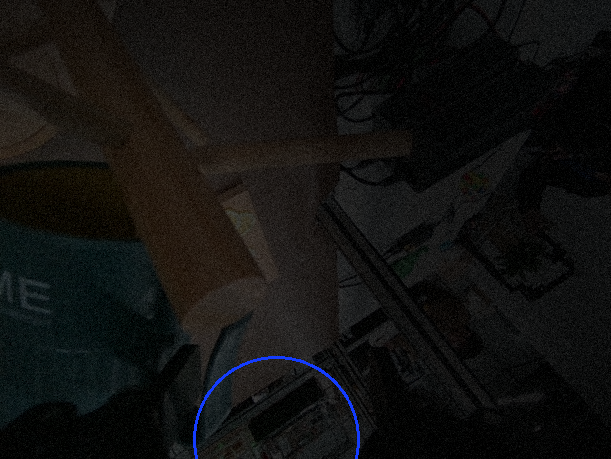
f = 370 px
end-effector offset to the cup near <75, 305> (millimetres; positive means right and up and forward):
(-60, +45, -50)
